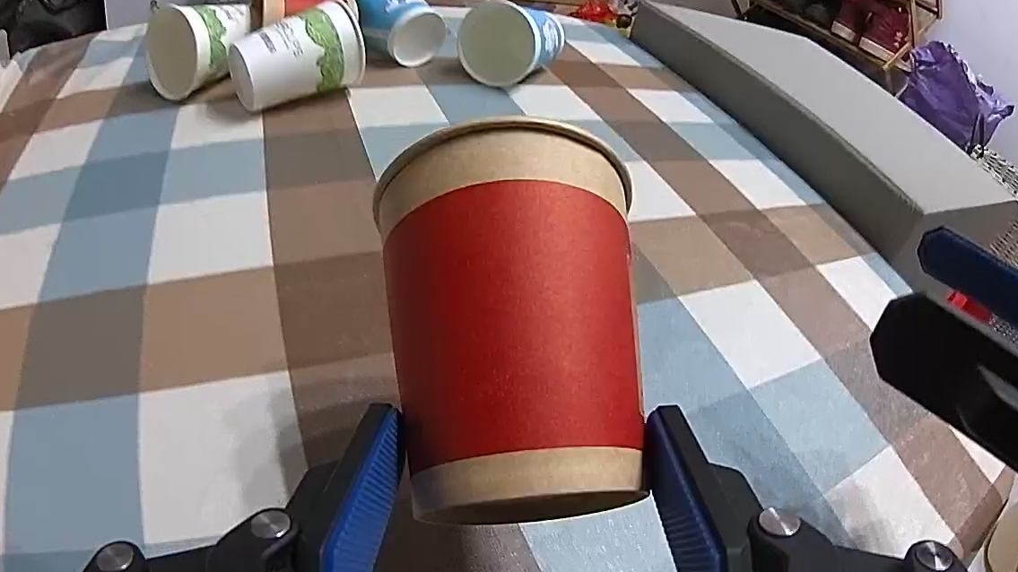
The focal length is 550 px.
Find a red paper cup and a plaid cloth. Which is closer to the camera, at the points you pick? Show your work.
Red paper cup: pixel (501, 221), depth ≈ 11.5 cm
Plaid cloth: pixel (117, 313), depth ≈ 19.6 cm
Compare the depths: 11.5 < 19.6
Closer: red paper cup
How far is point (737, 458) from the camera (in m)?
0.211
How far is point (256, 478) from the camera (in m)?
0.165
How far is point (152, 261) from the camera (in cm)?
22.2
